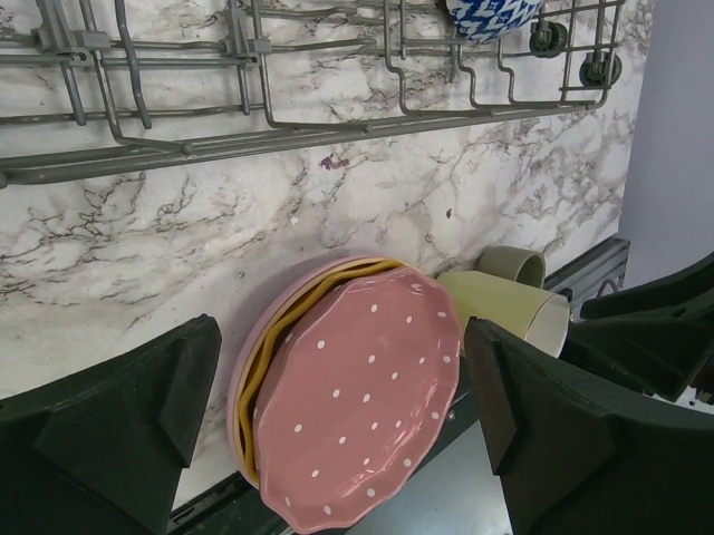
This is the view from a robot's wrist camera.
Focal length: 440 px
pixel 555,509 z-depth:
8.5 centimeters.
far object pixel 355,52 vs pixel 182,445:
Pixel 355,52.
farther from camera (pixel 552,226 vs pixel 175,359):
Pixel 552,226.
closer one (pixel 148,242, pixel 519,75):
Pixel 148,242.
